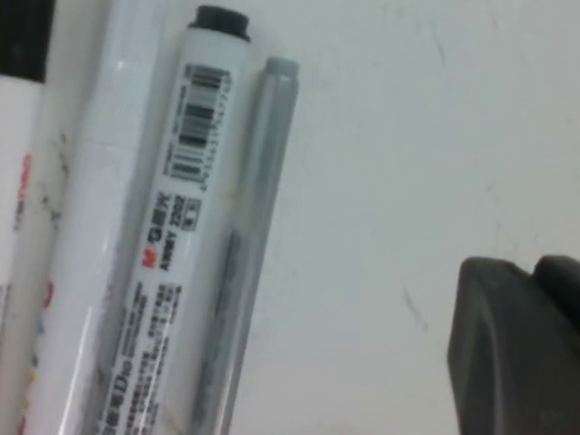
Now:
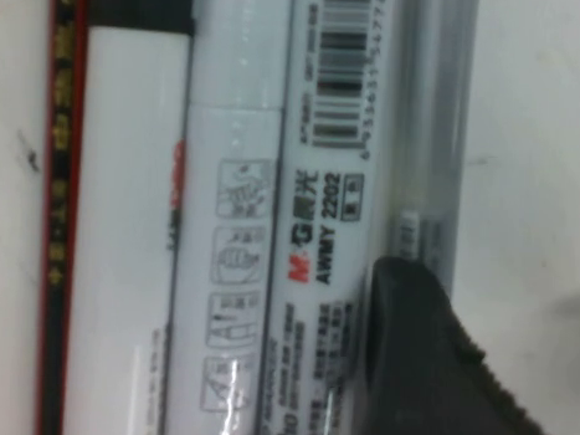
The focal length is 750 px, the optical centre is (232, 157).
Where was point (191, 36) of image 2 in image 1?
[43, 84]
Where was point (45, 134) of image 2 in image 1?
out of view
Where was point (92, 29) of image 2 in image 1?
out of view
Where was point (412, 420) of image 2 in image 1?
on the gripper
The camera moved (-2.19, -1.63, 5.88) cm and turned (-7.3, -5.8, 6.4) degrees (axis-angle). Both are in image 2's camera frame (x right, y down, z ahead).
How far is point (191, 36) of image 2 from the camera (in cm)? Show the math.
In image 1: (43, 84)
Lens distortion: small
Without the rotation = (43, 84) rotated by (7.3, 5.8, -6.4) degrees = (107, 6)
Shift in x = 107 - 191 = -84 px
Pixels from centre = 107 - 232 = -125 px
Depth = (focal length · move right - pixels from centre · move ahead) / shift = (750 · (-2.19) - (-125) · 5.88) / (-84) = (-1642.5 - (-735)) / (-84) = -907.5 / (-84) = 10.8 cm
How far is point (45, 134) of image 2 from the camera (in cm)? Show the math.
In image 1: out of view, so can't triangulate
Depth ≈ 12.5 cm
